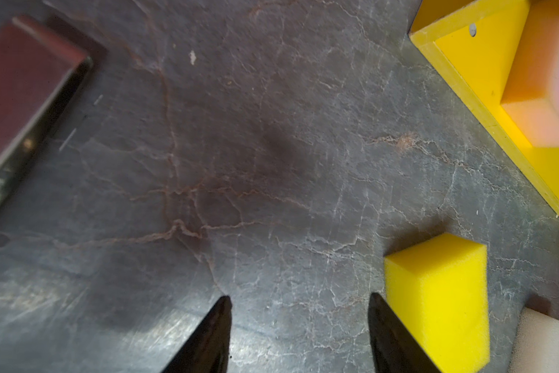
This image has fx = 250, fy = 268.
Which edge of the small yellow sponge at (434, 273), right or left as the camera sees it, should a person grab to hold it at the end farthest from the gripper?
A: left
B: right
B
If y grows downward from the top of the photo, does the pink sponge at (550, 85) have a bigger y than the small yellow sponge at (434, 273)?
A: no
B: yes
A
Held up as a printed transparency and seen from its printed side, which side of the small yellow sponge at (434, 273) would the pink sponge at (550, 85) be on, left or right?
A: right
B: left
A
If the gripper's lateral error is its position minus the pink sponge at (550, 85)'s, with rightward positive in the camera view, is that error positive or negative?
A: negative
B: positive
A
